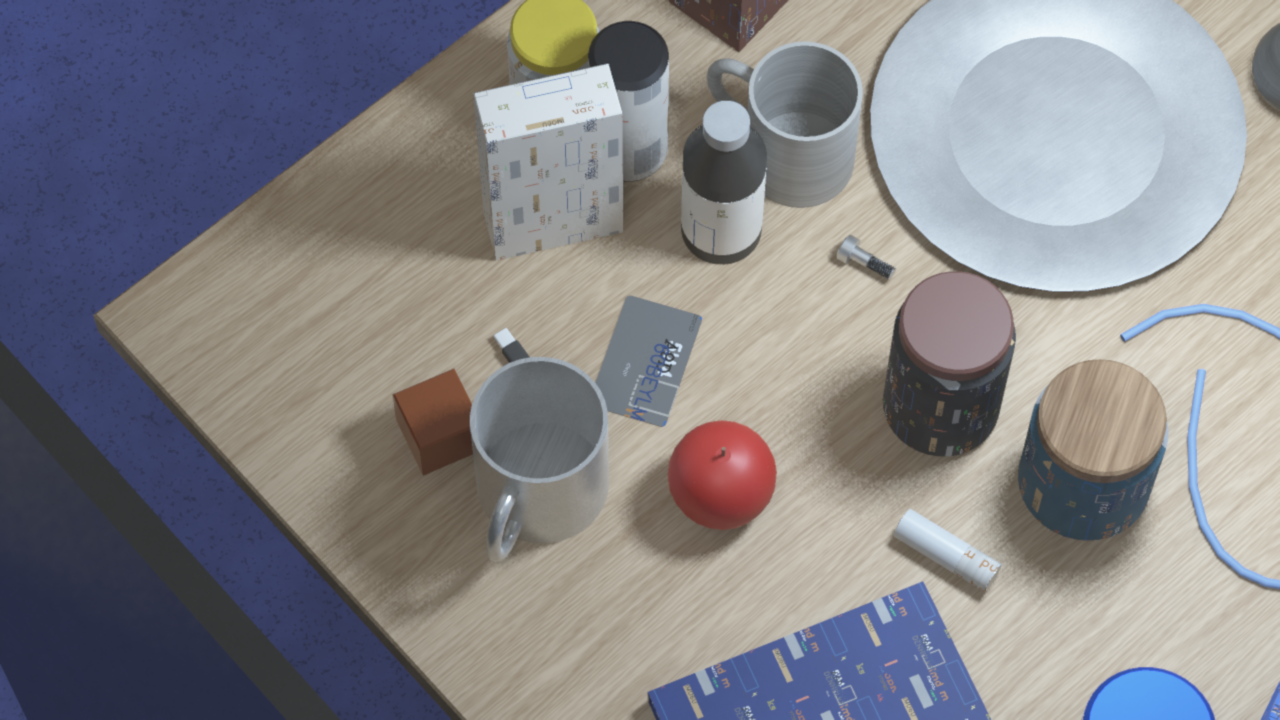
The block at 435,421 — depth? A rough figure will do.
~2.3m

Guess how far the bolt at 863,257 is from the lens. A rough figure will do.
~2.4m

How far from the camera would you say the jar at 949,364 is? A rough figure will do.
~2.2m

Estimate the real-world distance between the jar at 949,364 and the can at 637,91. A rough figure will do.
~0.3m

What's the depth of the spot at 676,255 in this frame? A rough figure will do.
~2.4m

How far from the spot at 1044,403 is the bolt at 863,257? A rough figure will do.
~0.2m

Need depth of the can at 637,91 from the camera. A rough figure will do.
~2.3m

